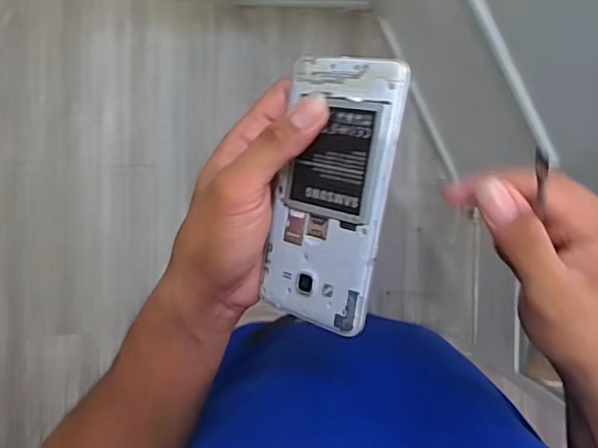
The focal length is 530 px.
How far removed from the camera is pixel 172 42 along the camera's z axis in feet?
4.624

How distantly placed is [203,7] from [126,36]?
0.225 metres

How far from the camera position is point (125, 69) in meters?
1.420

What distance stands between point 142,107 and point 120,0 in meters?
0.304

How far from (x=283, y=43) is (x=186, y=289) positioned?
1247mm

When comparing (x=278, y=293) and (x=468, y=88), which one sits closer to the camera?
(x=278, y=293)

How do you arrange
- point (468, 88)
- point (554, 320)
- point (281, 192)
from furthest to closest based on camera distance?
point (468, 88), point (281, 192), point (554, 320)

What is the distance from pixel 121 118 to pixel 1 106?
0.317 metres

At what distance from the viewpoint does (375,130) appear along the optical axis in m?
0.264

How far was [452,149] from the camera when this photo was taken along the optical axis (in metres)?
1.386

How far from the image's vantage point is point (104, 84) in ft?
4.664

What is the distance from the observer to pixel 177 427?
13.97 inches

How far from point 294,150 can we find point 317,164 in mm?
17

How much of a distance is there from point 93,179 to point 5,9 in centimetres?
51.4

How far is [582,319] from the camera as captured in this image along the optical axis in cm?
26.4

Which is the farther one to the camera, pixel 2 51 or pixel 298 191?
pixel 2 51

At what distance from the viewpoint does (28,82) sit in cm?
141.8

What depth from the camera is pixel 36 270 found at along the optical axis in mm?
1394

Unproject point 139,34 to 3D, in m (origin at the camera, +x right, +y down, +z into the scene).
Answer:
(-0.425, -0.505, 1.408)

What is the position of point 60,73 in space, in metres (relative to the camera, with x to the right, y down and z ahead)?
(-0.641, -0.405, 1.423)

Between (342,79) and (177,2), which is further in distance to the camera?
(177,2)

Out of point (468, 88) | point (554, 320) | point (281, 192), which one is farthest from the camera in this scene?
point (468, 88)

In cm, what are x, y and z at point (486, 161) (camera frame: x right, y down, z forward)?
(47.3, -15.7, 133.5)
